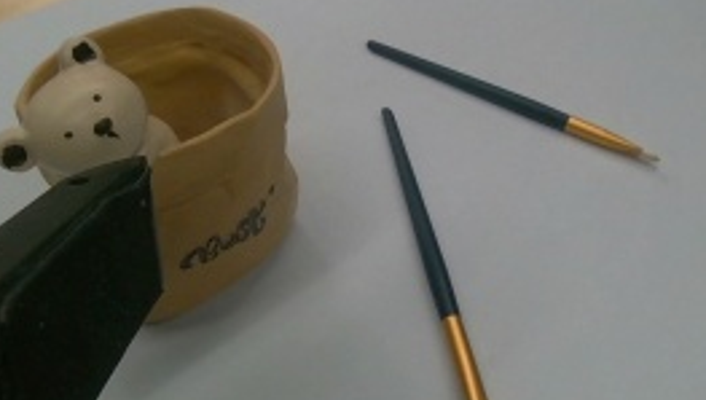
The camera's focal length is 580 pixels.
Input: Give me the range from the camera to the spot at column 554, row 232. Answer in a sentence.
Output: The depth is 9.3 inches.
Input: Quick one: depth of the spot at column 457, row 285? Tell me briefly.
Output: Around 8.7 inches.
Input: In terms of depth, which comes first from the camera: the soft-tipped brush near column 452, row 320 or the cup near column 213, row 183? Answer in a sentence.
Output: The closer one is the cup.
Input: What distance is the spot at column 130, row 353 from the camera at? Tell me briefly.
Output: Somewhere near 8.0 inches.
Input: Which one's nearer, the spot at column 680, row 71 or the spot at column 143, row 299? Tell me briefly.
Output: Looks like the spot at column 143, row 299.
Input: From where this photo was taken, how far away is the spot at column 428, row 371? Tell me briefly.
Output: 7.9 inches or so.
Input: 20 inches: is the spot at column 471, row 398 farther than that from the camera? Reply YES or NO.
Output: NO.
